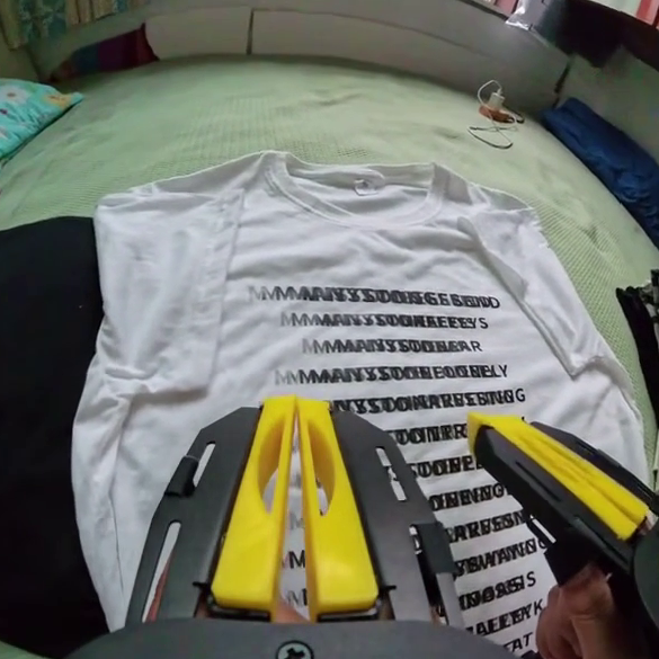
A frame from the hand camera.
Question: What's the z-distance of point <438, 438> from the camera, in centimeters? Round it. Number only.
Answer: 29

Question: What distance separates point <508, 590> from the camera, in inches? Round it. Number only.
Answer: 8

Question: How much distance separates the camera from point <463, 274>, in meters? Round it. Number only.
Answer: 0.42

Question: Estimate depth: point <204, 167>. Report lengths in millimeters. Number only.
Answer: 466

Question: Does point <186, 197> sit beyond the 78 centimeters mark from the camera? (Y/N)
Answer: N

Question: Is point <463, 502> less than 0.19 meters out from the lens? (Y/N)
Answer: N

